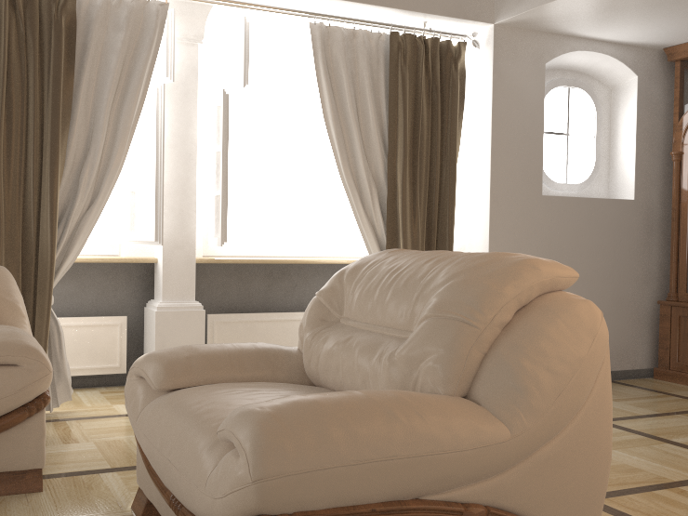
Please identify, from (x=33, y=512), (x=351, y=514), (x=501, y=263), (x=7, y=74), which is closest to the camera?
(x=351, y=514)

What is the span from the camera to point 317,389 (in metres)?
2.57

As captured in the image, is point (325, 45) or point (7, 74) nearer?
point (7, 74)

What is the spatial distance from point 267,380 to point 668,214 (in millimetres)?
4166

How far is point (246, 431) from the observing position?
1741 millimetres

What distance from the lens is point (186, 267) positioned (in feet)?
16.1

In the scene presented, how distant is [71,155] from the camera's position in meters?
4.27

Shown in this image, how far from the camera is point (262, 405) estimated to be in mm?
1838

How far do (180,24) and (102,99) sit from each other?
2.65ft

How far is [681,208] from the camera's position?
564 centimetres

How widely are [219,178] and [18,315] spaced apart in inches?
73.7

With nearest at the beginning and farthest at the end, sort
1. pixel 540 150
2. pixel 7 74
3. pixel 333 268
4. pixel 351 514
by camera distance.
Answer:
pixel 351 514, pixel 7 74, pixel 540 150, pixel 333 268

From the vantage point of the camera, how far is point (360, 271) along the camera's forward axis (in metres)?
2.73

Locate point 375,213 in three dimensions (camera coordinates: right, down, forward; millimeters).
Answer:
(191, -273, 5055)

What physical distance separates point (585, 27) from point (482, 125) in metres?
0.88

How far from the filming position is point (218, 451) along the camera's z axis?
1950 mm

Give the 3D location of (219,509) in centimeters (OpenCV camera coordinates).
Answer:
(-27, 54, 178)

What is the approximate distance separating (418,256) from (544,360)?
651mm

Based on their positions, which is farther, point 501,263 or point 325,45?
point 325,45

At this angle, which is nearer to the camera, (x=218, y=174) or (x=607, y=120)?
(x=218, y=174)

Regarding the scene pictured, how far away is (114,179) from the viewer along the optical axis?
4.41 meters

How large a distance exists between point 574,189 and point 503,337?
12.9 feet

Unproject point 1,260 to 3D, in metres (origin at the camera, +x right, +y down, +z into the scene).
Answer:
(-1.67, 0.01, 4.02)
